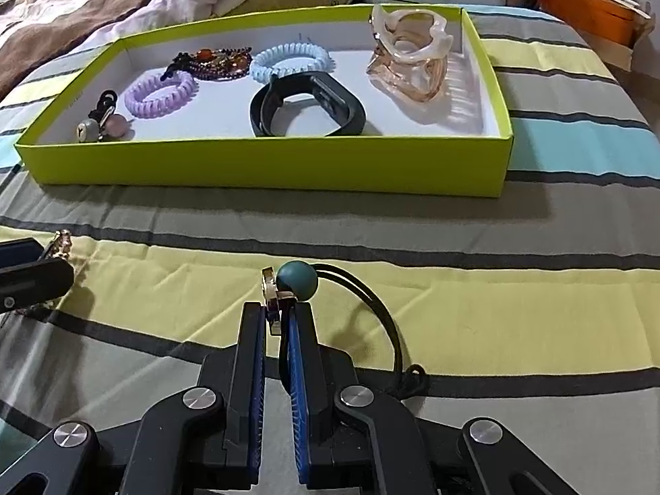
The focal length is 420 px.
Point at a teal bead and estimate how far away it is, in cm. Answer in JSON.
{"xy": [295, 275], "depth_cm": 12.5}
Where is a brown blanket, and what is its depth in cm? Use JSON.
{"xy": [67, 4], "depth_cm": 95.7}
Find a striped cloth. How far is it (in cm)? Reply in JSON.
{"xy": [569, 308], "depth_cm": 12.4}
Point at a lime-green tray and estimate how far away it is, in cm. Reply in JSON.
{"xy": [205, 144], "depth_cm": 18.3}
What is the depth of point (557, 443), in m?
0.09
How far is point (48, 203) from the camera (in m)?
0.23
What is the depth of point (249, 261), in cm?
17.3
